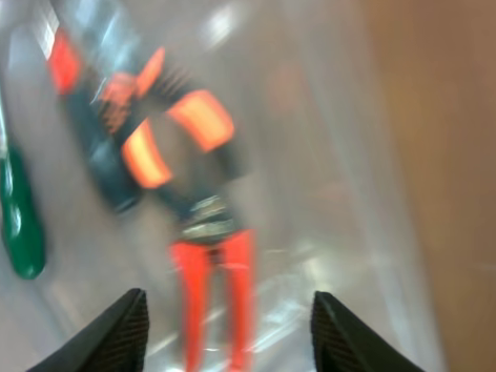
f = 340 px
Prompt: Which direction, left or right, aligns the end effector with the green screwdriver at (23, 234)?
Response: Left

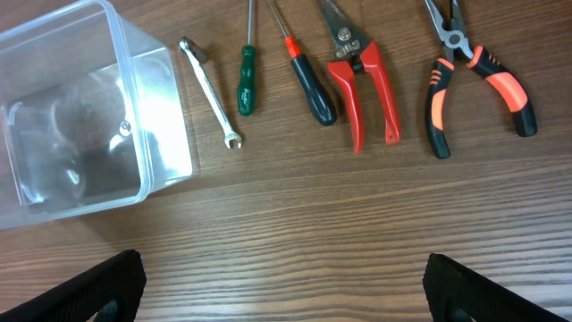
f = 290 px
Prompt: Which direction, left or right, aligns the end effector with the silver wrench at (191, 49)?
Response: Left

